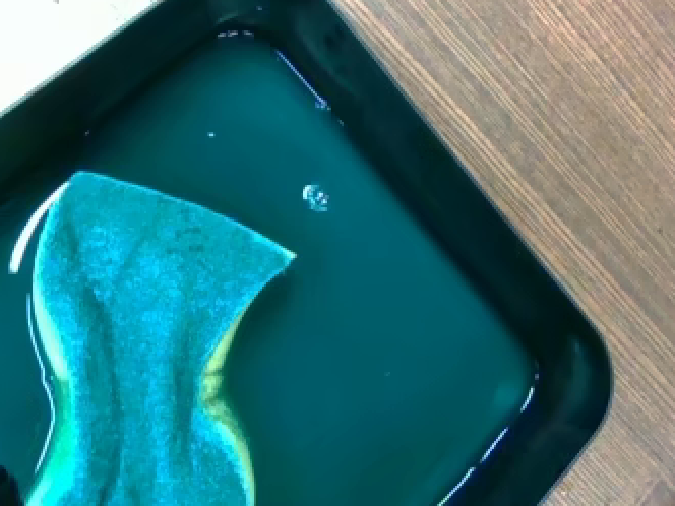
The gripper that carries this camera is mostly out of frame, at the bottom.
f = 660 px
**Question:** In which direction and by how much should the end effector translate sideways to align with the teal sponge at [155, 269]?
**Answer:** Left: 5.4 centimeters.

**Question:** The teal sponge at [155, 269]: how far in front of the fingers, along the direction the hand points?
**Answer:** About 9.2 centimeters.

